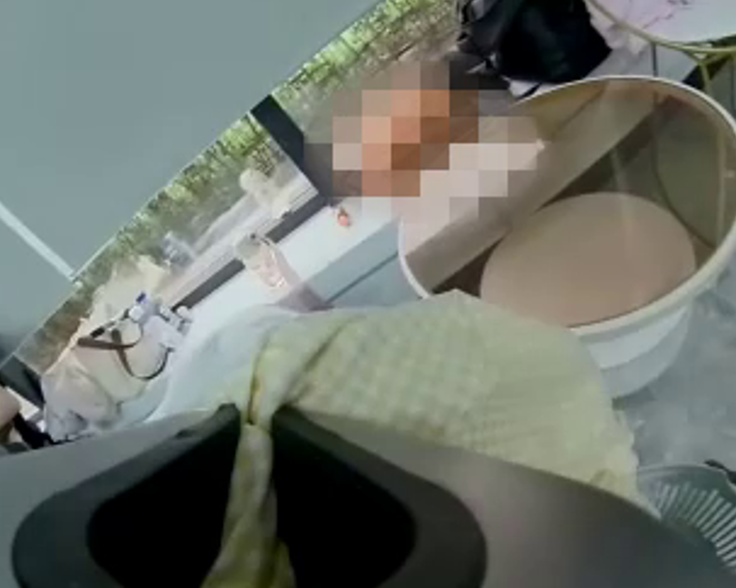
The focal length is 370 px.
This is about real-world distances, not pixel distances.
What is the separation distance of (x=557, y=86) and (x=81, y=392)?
5.176ft

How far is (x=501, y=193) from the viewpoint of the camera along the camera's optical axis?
2.965 feet

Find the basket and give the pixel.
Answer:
[727,181]

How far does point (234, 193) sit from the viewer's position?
1.36 metres

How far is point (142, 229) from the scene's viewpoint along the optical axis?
1.31 metres

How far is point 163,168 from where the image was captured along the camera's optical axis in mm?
857

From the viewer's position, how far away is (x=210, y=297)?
1217mm

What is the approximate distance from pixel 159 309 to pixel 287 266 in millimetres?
484

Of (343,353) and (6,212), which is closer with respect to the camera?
(343,353)

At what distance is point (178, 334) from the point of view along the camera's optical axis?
3.582ft

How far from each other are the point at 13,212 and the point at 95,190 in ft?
1.06

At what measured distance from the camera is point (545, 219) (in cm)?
90.8

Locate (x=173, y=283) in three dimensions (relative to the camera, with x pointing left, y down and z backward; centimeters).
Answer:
(77.4, -2.5, -133.9)

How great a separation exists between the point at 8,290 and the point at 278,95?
1179 mm

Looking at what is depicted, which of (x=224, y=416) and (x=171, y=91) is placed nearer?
(x=224, y=416)

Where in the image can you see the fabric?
(450, 382)

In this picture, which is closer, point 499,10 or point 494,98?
point 499,10

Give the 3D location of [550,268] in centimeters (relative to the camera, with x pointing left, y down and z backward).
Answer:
(-40.8, -4.7, -83.0)

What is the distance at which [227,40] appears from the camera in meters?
0.72
